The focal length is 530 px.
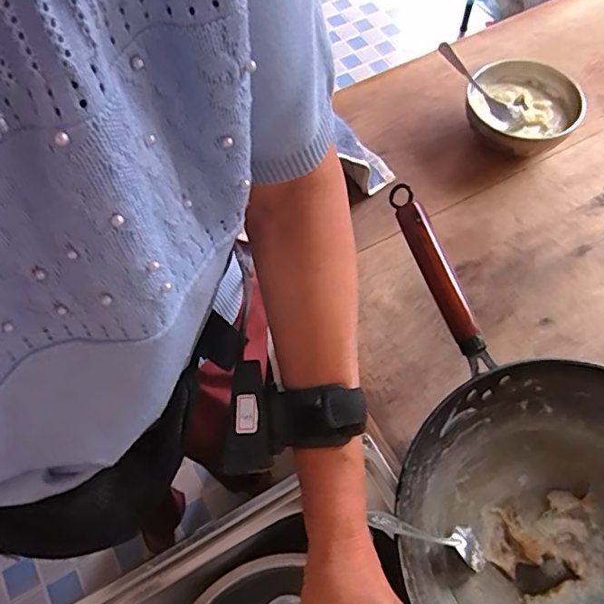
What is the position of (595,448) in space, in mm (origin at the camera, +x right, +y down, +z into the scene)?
(304, 151, 537)

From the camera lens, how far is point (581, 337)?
0.615 meters

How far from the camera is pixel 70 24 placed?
163 millimetres

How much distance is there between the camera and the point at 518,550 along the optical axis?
0.499m

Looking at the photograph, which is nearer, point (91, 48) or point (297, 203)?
point (91, 48)

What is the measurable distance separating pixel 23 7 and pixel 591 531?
1.951 feet

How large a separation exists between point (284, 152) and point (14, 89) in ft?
0.460

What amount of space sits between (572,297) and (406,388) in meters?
0.246

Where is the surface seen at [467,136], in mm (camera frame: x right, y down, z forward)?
(239, -239, 770)

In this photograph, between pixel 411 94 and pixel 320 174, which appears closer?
pixel 320 174

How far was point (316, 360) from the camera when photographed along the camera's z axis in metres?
0.319

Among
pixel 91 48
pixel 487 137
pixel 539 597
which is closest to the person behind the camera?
pixel 91 48

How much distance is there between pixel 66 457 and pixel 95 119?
219 mm

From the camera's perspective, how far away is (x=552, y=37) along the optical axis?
87.1cm

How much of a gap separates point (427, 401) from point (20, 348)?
0.436 meters

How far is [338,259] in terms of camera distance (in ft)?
1.065

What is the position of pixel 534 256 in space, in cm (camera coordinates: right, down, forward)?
(29.8, -5.8, 67.3)

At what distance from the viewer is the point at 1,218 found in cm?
20.2

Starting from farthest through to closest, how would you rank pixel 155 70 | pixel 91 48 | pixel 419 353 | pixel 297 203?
pixel 419 353, pixel 297 203, pixel 155 70, pixel 91 48

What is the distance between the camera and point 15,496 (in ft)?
1.067

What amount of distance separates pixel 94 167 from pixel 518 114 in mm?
678

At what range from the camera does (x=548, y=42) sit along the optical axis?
0.869 metres

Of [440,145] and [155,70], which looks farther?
[440,145]
